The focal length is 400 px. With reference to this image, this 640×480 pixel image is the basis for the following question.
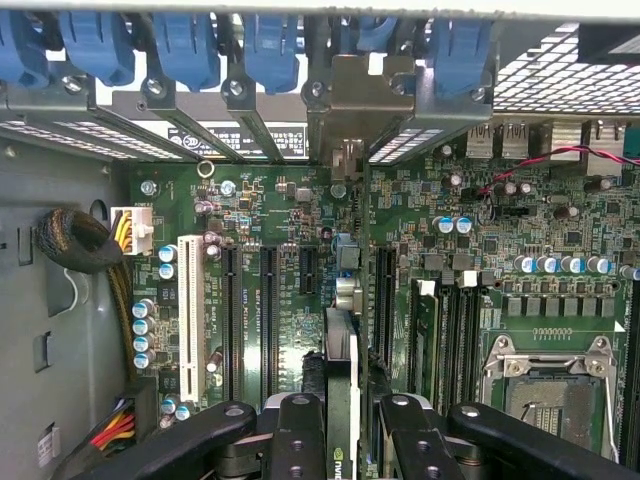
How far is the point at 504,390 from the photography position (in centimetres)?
21.8

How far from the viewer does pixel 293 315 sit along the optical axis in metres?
0.213

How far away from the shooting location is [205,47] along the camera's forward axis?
0.278ft

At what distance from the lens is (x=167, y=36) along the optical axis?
0.272 ft

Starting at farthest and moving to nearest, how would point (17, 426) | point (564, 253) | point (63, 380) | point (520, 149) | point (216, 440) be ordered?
1. point (564, 253)
2. point (520, 149)
3. point (63, 380)
4. point (17, 426)
5. point (216, 440)

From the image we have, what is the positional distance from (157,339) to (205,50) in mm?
169

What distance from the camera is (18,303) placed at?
0.461 feet

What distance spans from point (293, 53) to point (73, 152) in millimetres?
121

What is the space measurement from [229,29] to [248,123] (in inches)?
1.15

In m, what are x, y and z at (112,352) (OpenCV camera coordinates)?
(-0.107, 0.056, 0.203)

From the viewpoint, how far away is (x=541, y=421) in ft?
0.720

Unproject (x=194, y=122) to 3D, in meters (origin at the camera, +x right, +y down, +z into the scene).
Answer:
(-0.038, -0.037, 0.119)

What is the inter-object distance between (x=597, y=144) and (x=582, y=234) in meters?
0.054

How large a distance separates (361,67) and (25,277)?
0.139m

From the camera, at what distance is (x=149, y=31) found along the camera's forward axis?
0.297 feet

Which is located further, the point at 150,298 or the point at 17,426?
the point at 150,298

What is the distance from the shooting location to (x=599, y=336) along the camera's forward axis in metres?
0.217

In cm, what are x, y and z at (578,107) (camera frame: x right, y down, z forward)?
(10.9, -5.8, 16.4)

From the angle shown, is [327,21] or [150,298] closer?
[327,21]

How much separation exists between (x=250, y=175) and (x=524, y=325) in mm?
170

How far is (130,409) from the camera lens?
193 mm

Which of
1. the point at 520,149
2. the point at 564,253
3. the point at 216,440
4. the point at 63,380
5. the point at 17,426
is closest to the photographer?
the point at 216,440

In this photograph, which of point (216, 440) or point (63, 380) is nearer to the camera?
point (216, 440)
